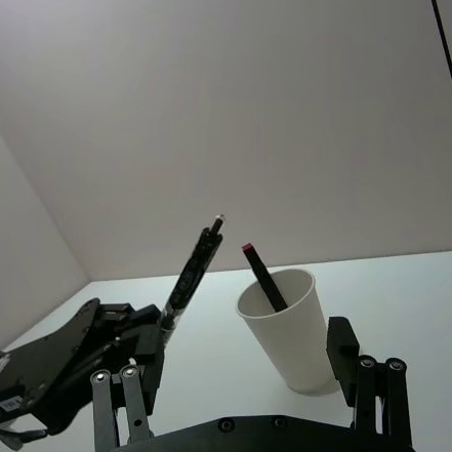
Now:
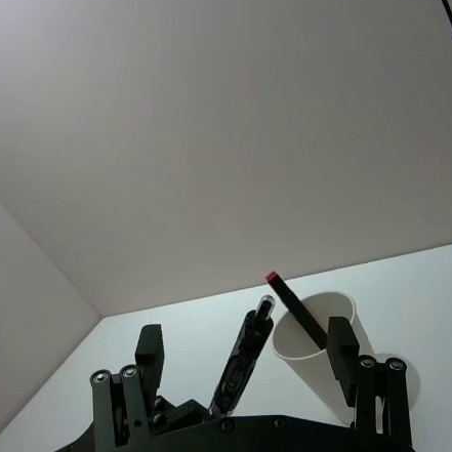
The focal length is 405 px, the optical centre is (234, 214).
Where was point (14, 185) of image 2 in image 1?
[30, 139]
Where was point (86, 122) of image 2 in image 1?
[107, 90]
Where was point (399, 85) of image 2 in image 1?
[392, 98]
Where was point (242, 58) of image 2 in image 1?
[257, 52]
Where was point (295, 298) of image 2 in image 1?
[265, 270]
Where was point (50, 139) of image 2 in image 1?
[71, 101]
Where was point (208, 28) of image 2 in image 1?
[231, 19]
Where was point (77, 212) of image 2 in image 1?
[84, 174]
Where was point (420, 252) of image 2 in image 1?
[391, 257]
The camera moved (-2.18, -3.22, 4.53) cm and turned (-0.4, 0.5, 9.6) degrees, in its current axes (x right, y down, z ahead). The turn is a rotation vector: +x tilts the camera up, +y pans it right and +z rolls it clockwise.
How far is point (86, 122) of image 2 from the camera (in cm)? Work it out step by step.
In image 1: (107, 90)
Lens distortion: small
Corrected for the turn = (107, 90) rotated by (0.4, -0.5, -9.6) degrees = (84, 110)
Parallax in y = 110 - 122 = -12 px
Pixels from centre = 110 - 214 = -104 px
Depth = (focal length · move down - pixels from centre · move ahead) / parallax = (405 · (-3.22) - (-104) · 4.53) / (-12) = (-1304.1 - (-471.12)) / (-12) = -832.98 / (-12) = 69.4 cm
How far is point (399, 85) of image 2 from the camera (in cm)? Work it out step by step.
In image 1: (392, 98)
Lens distortion: small
Corrected for the turn = (392, 98) rotated by (0.4, -0.5, -9.6) degrees = (367, 71)
Parallax in x = 367 - 399 = -32 px
Pixels from centre = 367 - 234 = 133 px
Depth = (focal length · move right - pixels from centre · move ahead) / parallax = (405 · (-2.18) - 133 · 4.53) / (-32) = (-882.9 - 602.49) / (-32) = -1485.39 / (-32) = 46.4 cm
